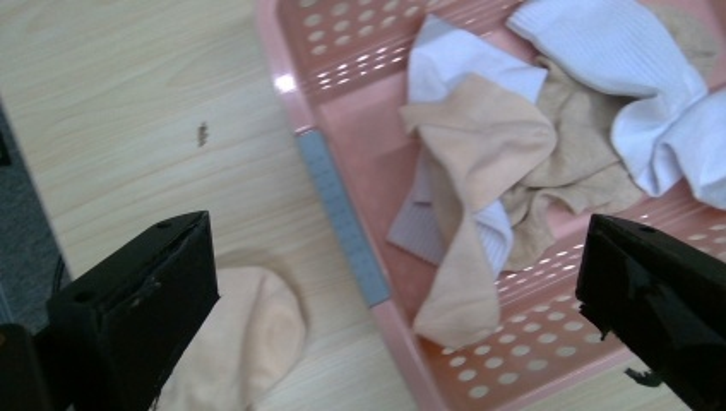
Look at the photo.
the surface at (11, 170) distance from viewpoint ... 842 mm
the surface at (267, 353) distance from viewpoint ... 238 mm
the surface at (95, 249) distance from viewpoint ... 237 mm
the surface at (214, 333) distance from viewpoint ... 237 mm
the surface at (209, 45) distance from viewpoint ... 241 mm
